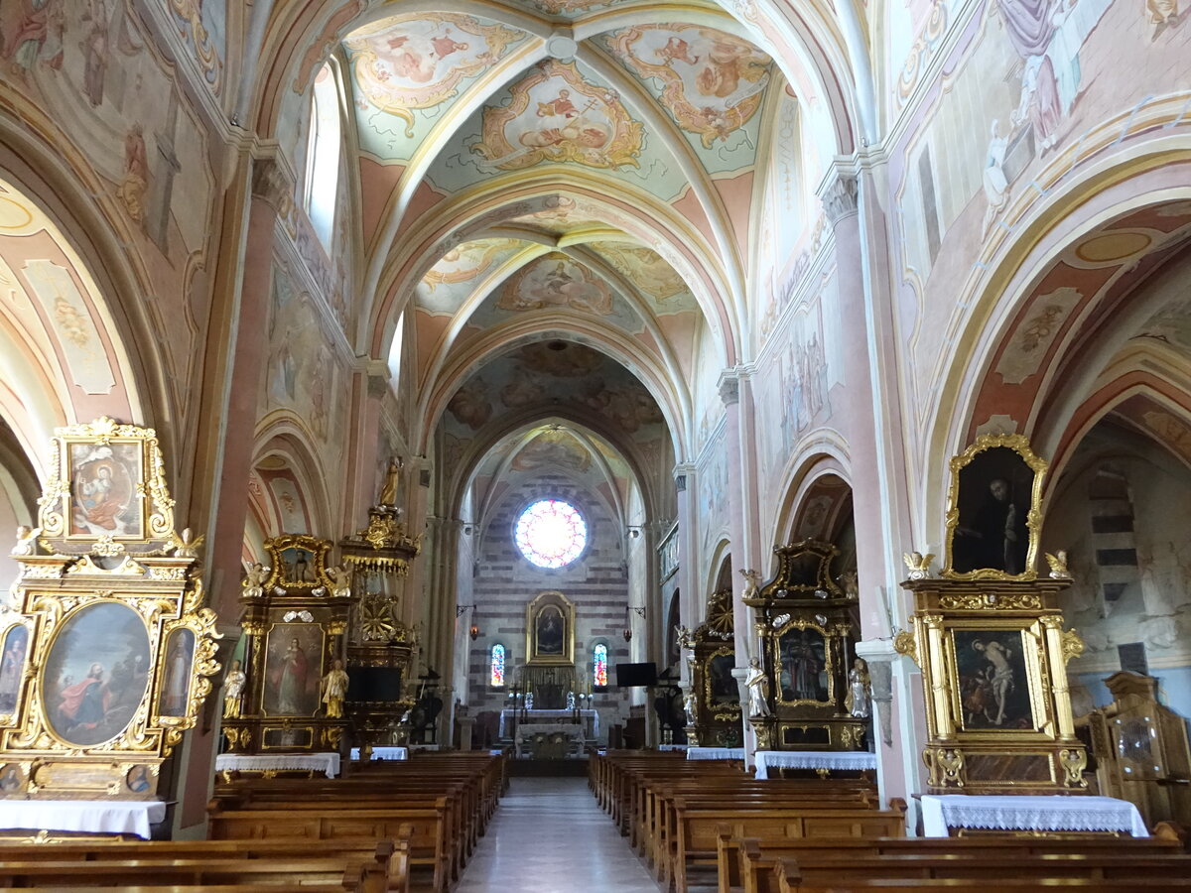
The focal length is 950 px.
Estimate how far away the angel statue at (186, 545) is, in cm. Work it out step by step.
Edge pixels: (188, 527), (175, 557)
True span ≈ 26.2 cm
Span in pixels = √((188 − 175)² + (557 − 527)²) = 33 px
Depth = focal length × true span / span in pixels = 950 × 26.2 / 33 = 754.2 cm
